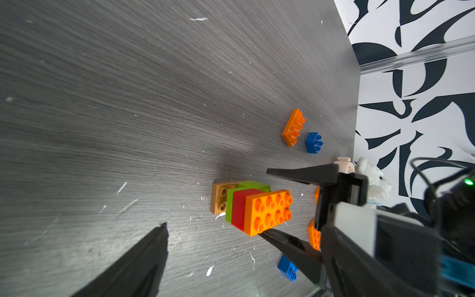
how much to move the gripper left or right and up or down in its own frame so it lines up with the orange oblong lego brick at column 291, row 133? 0.089 meters right, then 0.030 meters down.
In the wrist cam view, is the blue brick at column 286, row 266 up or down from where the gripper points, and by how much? 0.226 meters down.
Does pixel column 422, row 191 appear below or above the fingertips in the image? Above.
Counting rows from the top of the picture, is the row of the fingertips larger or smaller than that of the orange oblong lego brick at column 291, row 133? Larger.
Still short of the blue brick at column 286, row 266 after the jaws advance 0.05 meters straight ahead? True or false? True.
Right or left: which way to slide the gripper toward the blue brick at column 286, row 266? Right.
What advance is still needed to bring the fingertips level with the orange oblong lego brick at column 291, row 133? 0.208 meters.
